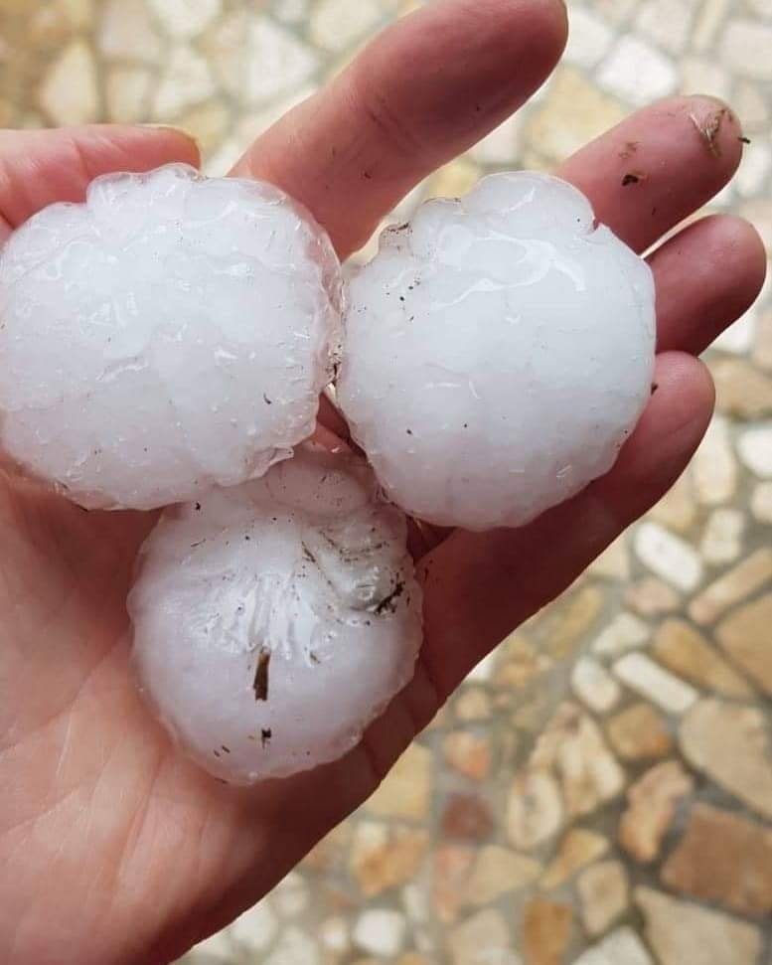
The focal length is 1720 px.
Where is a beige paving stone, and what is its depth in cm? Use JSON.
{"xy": [578, 760], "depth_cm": 115.2}
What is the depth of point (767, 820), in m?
1.128
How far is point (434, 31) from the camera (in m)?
0.830
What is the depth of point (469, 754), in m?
1.157
